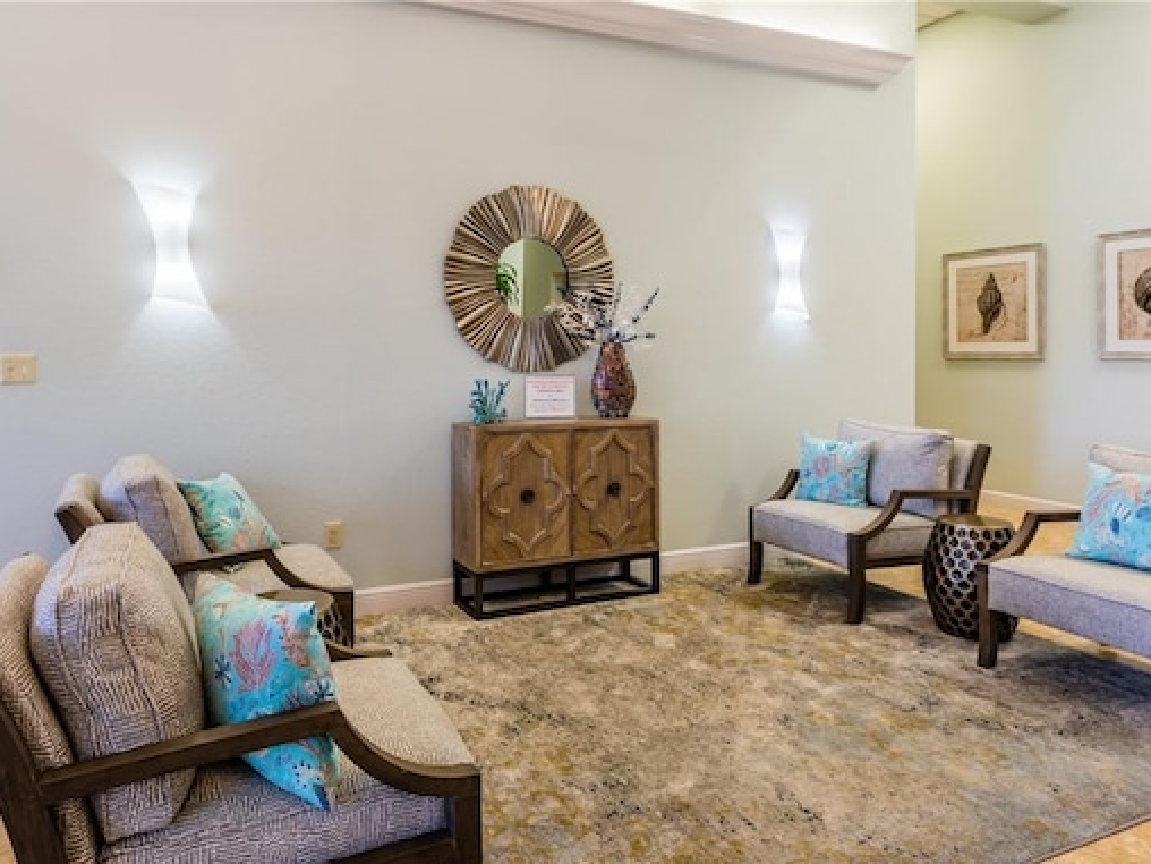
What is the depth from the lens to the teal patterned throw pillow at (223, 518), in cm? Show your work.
Edge pixels: (179, 481), (279, 544)
Physical span across the view: about 45.4 cm
Span in the image = sqrt((279 - 179)^2 + (544 - 481)^2) = 118 px
Focal length: about 900 px
Depth = focal length * physical span / span in the image = 900 * 45.4 / 118 = 346.3 cm
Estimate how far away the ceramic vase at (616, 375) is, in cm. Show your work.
Edge pixels: (613, 340), (613, 418)
Physical span across the view: about 40.4 cm
Span in the image = 418 - 340 = 78 px
Depth = focal length * physical span / span in the image = 900 * 40.4 / 78 = 466.2 cm
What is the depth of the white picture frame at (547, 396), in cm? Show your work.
Edge pixels: (524, 396), (576, 396)
Physical span across the view: about 27.1 cm
Span in the image = 576 - 524 = 52 px
Depth = focal length * physical span / span in the image = 900 * 27.1 / 52 = 469.0 cm
